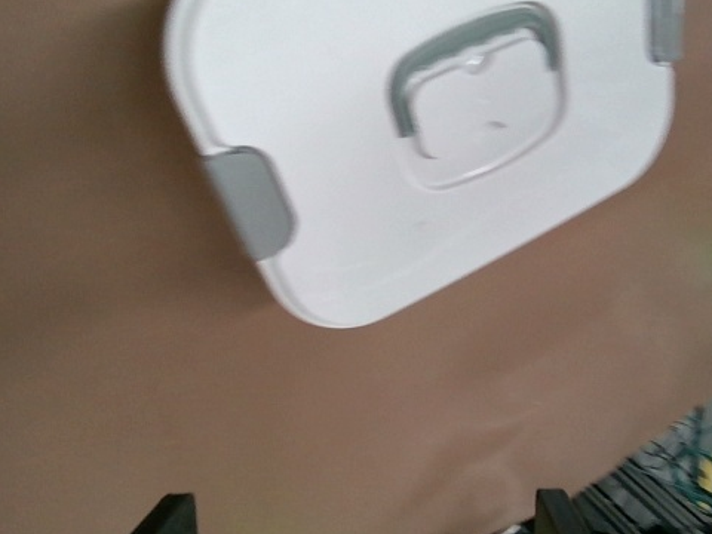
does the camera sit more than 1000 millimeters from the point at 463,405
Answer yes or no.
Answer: no
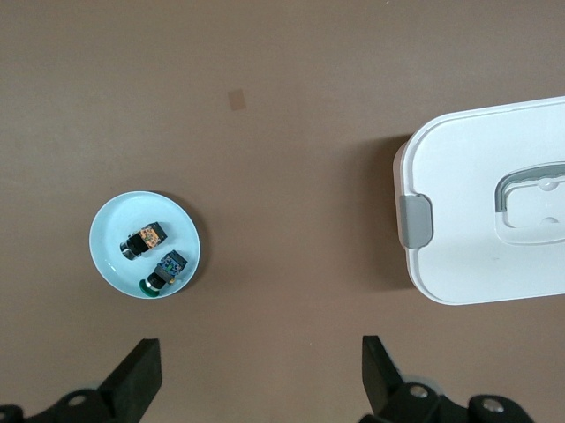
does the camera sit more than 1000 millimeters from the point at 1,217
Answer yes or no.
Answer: no
